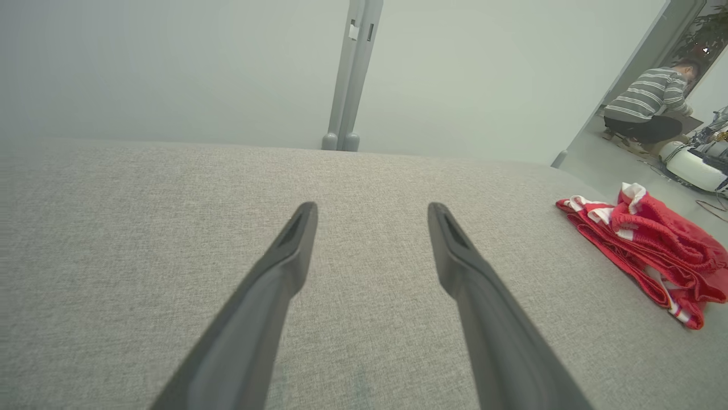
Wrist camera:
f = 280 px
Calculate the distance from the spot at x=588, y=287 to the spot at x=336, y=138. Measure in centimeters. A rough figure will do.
57 cm
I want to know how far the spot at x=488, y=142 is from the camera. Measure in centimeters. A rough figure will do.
91 cm
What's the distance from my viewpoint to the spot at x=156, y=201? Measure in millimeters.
222 mm
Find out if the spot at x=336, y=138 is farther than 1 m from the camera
no
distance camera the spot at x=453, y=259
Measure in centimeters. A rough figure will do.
8 cm
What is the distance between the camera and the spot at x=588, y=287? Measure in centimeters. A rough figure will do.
27 cm
